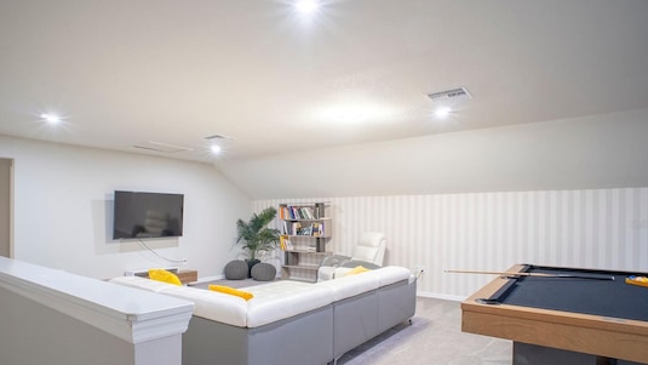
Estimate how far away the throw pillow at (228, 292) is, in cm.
283.8
